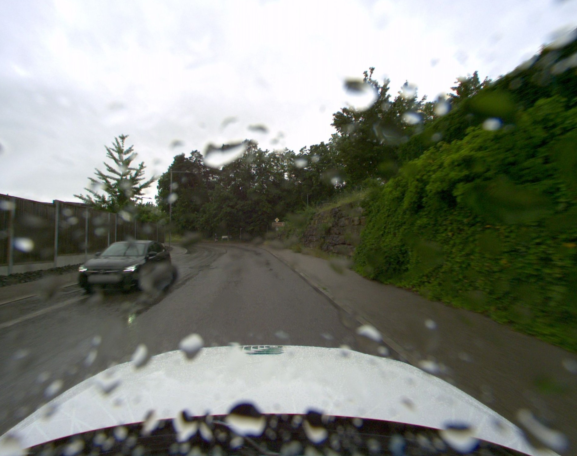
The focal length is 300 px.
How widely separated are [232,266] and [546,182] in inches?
466

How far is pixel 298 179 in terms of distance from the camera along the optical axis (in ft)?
198

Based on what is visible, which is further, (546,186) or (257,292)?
(257,292)

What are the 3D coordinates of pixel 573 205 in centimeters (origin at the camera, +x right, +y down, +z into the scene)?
(396, -31, 472)

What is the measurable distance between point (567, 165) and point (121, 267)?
9696mm

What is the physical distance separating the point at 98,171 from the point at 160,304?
2046 cm

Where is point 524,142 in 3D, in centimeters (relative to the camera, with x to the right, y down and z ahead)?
(377, -137, 537)

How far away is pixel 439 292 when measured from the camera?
6602mm

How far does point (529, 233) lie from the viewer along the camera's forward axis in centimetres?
515

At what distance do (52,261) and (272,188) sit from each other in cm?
4441

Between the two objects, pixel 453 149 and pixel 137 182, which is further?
pixel 137 182

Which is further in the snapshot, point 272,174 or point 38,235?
point 272,174

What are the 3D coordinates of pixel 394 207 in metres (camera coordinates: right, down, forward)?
(3.33, -0.63, 10.07)

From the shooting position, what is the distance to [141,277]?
8.25 metres

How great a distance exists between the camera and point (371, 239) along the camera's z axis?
1123cm

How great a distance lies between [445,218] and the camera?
744cm

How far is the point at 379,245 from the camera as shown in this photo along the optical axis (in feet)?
32.0

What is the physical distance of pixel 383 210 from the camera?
36.0ft

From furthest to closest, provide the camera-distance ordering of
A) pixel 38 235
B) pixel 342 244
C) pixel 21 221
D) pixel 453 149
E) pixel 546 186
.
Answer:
pixel 342 244
pixel 38 235
pixel 21 221
pixel 453 149
pixel 546 186

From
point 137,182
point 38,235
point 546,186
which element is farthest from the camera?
point 137,182

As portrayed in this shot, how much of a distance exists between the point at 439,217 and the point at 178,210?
6633cm

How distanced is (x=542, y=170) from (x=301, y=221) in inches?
976

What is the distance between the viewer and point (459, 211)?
7.07 meters
